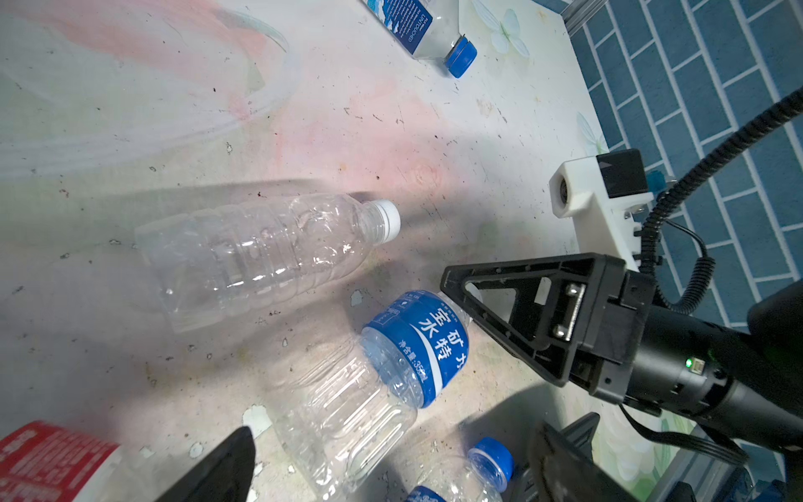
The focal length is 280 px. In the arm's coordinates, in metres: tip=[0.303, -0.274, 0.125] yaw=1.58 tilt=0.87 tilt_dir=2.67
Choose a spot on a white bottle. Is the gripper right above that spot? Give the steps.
White bottle: at (422, 21)
Going straight down, the gripper lands at: (307, 399)
Offset right in the image ≈ 0.076 m
Offset up in the image ≈ 0.318 m
Image right, in the arm's axes = (cos(yaw), sin(yaw)) = (cos(1.58), sin(1.58)) = (-0.009, 1.000)
Image up, in the arm's axes = (-sin(yaw), cos(yaw)) = (-1.000, -0.009)
Move = offset right · image right + offset up · image up = 0.076 · (-0.009, 1.000) + 0.318 · (-1.000, -0.009) = (-0.319, 0.073) m
New position = tip + move = (0.303, -0.274) + (-0.319, 0.073) = (-0.016, -0.201) m
Distance to move = √((-0.319)² + 0.073²) = 0.327 m
Lined up (within 0.02 m)? 0.327 ≥ 0.02, so no
